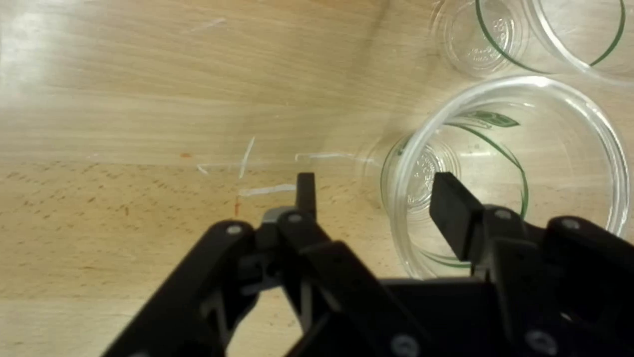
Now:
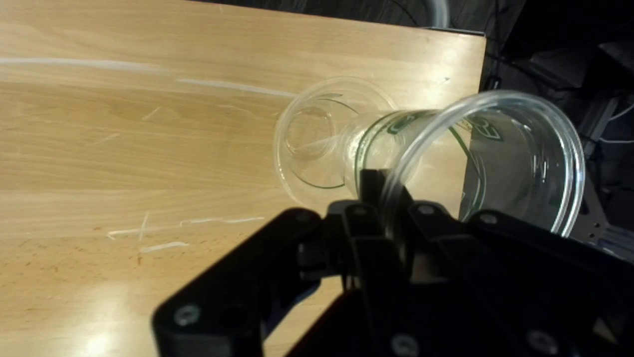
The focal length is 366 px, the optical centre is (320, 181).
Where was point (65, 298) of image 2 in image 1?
[134, 255]
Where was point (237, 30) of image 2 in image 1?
out of view
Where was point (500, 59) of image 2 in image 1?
hidden
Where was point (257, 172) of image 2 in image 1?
[407, 87]
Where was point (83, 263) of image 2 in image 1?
[162, 206]
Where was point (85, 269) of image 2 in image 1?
[164, 215]
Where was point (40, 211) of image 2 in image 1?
[114, 125]
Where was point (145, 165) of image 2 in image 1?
[255, 67]
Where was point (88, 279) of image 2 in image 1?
[167, 229]
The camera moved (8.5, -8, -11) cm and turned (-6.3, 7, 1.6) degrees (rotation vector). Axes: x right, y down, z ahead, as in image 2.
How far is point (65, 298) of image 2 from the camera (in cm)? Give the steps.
In image 1: (134, 255)
Lens distortion: small
Corrected for the turn = (134, 255) rotated by (6.3, -7, -1.6) degrees = (79, 224)
Shift in y = 224 - 298 = -74 px
Pixels from centre = 224 - 181 = 43 px
Depth = (focal length * move down - pixels from centre * move ahead) / shift = (366 * (-8) - 43 * (-11)) / (-74) = (-2928 - (-473)) / (-74) = -2455 / (-74) = 33.2 cm
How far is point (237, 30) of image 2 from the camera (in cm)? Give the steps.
In image 1: out of view, so can't triangulate
Depth by eye: about 31.6 cm
